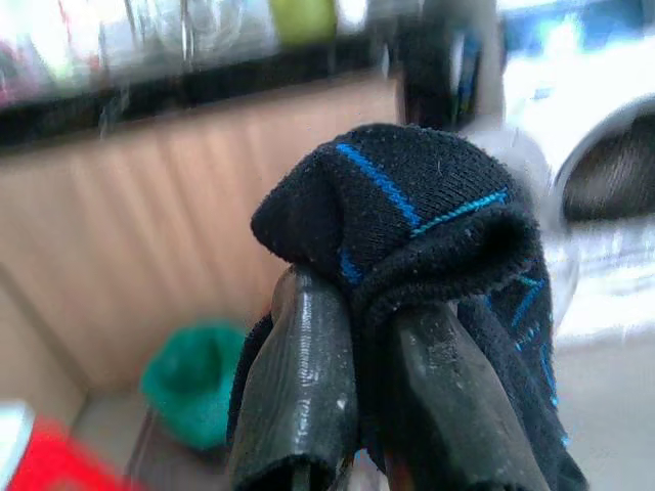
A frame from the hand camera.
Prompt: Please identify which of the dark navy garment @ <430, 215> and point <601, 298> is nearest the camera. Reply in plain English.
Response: Should be the dark navy garment @ <430, 215>.

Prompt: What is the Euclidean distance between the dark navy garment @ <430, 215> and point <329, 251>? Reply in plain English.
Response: My estimate is 2.0 centimeters.

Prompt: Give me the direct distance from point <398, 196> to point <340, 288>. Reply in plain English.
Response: Roughly 2.0 centimeters in a straight line.

